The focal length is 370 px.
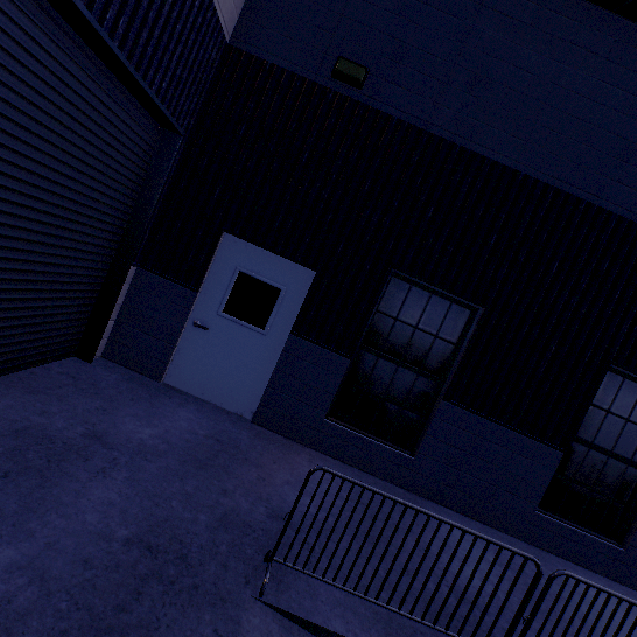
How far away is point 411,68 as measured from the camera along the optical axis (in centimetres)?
539

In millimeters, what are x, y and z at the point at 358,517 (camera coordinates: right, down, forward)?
(455, 2328, 4434)

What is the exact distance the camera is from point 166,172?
5.03 metres

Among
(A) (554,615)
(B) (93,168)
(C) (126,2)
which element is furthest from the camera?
(A) (554,615)

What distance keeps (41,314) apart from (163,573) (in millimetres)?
3203

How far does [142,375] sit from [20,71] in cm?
399

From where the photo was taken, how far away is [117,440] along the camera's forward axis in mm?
3758

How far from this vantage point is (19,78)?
276cm

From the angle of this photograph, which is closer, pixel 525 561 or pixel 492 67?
pixel 525 561

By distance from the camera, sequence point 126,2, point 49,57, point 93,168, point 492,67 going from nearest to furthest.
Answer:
point 49,57 < point 126,2 < point 93,168 < point 492,67

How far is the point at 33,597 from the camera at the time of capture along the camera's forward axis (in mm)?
2038

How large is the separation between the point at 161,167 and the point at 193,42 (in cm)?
155

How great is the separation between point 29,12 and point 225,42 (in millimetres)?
3191

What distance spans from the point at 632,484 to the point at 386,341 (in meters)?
4.41

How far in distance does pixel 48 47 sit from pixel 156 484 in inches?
150

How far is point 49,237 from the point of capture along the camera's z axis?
12.4ft

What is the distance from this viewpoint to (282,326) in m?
5.68

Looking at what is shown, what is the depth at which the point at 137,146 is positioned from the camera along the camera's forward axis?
14.9 feet

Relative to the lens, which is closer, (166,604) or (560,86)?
(166,604)

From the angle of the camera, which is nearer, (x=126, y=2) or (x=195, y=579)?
(x=195, y=579)

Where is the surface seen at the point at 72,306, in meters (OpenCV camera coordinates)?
(-3.17, -0.16, 4.66)

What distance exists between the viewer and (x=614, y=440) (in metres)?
5.99

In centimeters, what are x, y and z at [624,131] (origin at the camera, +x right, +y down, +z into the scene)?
(437, -269, 552)
